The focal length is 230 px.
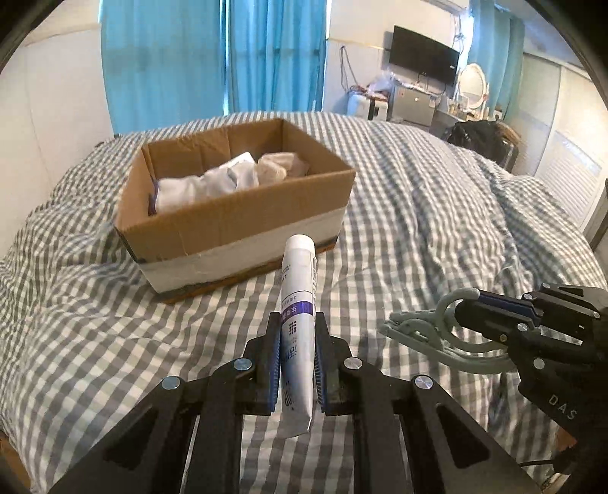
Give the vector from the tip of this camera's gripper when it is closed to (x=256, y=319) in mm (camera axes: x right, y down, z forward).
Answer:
(-35, 19, 76)

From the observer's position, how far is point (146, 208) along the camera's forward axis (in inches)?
8.80

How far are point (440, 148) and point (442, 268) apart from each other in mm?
454

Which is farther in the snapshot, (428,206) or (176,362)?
(428,206)

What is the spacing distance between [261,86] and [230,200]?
2.269 m

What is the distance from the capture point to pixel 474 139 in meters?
0.912

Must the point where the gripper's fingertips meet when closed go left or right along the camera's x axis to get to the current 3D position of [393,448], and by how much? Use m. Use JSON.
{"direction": "right", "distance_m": 0.025}

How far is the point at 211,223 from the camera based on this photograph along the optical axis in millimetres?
170

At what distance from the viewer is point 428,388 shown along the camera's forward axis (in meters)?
0.060

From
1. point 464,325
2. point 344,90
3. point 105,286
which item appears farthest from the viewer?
point 344,90

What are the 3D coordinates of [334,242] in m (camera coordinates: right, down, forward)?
(0.046, -0.020, 0.272)

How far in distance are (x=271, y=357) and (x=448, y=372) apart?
7.42 inches

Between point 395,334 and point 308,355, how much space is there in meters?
0.100

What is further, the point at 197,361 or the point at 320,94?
the point at 320,94

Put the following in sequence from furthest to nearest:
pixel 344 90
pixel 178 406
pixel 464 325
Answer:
pixel 344 90
pixel 464 325
pixel 178 406

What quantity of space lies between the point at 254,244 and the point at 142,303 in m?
0.134

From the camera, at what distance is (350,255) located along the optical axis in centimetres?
27.7

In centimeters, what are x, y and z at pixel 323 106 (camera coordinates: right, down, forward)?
(26.8, -143.6, 185.5)

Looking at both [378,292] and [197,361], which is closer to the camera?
[197,361]

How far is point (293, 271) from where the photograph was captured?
136 mm

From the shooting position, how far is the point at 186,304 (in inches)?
8.66

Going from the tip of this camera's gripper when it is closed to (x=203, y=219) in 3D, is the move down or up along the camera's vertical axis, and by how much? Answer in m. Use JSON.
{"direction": "up", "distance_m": 0.065}

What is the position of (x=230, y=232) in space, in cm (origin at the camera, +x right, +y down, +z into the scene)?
(-5.3, -2.2, 18.4)

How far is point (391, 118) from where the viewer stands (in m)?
1.534

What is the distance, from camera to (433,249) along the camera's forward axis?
0.264 meters

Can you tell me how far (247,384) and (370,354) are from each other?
0.479ft

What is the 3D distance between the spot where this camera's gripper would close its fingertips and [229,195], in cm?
10.0
